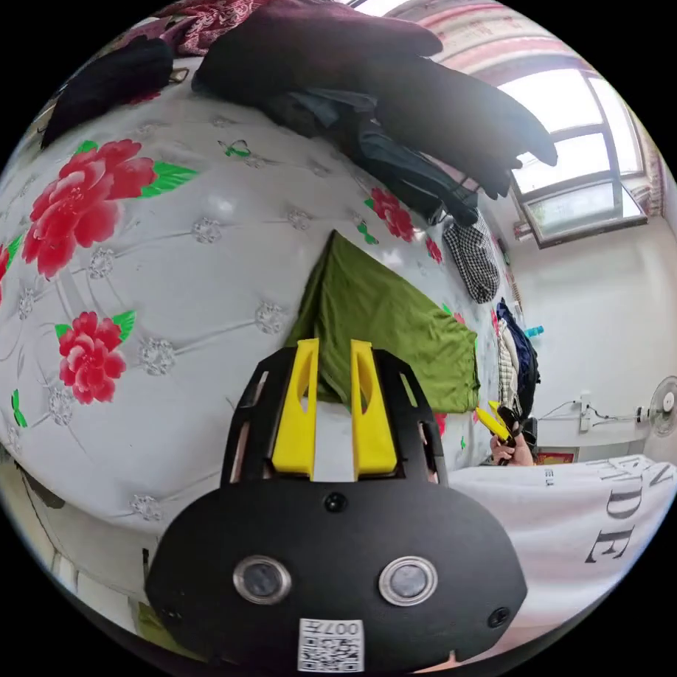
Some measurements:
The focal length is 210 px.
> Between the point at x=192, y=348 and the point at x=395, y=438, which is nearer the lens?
The point at x=395, y=438.
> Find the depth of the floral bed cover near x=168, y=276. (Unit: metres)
Approx. 0.15 metres.
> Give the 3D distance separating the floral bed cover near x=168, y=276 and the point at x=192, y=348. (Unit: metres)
Approx. 0.07 metres.
